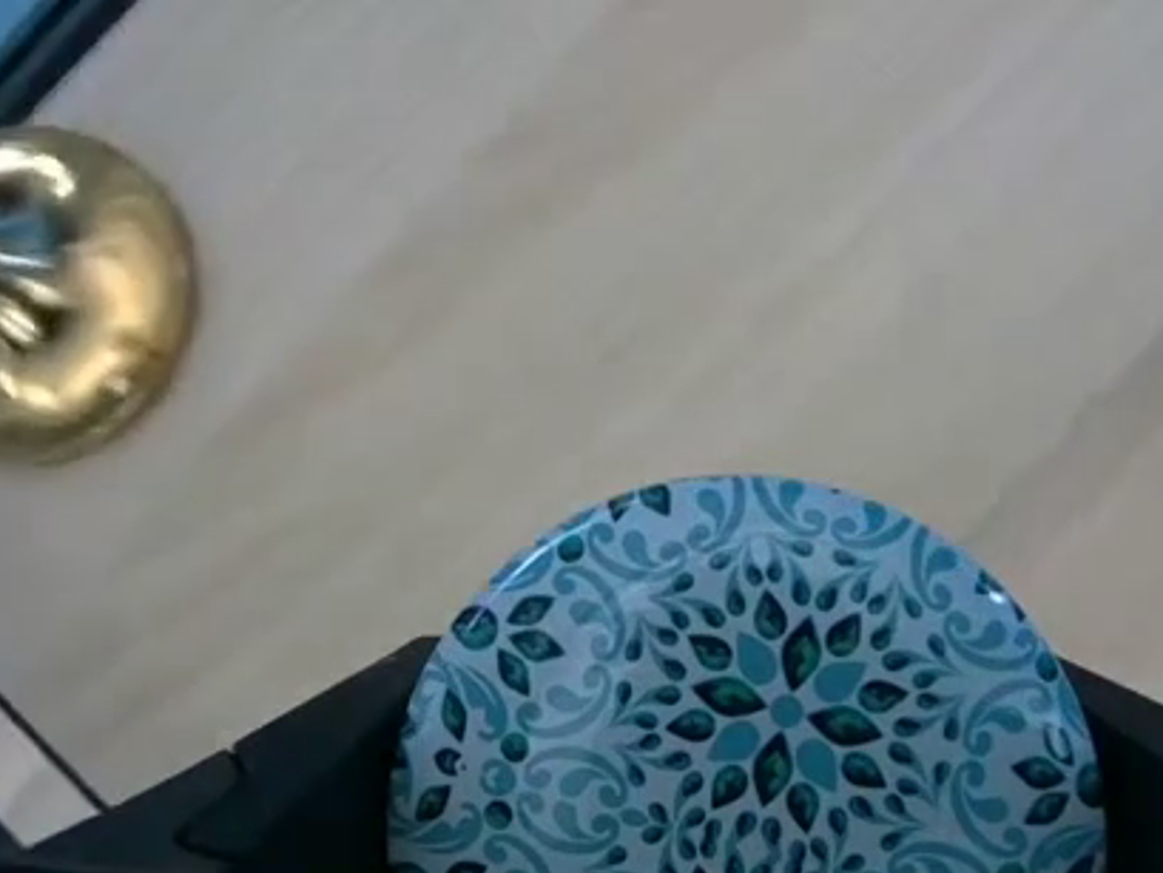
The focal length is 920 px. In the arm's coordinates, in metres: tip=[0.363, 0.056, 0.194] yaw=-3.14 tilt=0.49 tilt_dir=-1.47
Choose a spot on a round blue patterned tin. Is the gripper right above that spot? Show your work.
Round blue patterned tin: pixel (746, 746)
Spot straight below the gripper: (719, 681)
Gap right in the picture ≈ 0.001 m
Gap up in the picture ≈ -0.004 m
Picture right, in the arm's axes = (cos(yaw), sin(yaw)) = (cos(-3.14), sin(-3.14)) = (-1.000, -0.002)
Picture up, in the arm's axes = (-sin(yaw), cos(yaw)) = (0.002, -1.000)
Move = gap right · picture right + gap up · picture up = 0.001 · (-1.000, -0.002) + (-0.004) · (0.002, -1.000) = (-0.001, 0.004) m
New position = tip + move = (0.363, 0.056) + (-0.001, 0.004) = (0.362, 0.060) m
Length of the move = √((-0.001)² + 0.004²) = 0.004 m
Lined up (within 0.02 m)? 0.004 < 0.02, so yes
